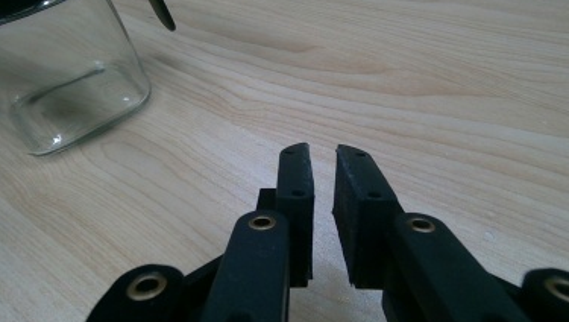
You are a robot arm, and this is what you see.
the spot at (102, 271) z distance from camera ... 134 mm
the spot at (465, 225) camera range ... 133 mm
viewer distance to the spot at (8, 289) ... 132 mm
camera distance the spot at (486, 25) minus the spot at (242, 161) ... 60 mm
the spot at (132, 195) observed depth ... 156 mm
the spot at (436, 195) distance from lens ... 144 mm
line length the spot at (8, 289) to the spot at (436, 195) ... 179 mm
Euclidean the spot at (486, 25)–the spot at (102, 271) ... 271 mm
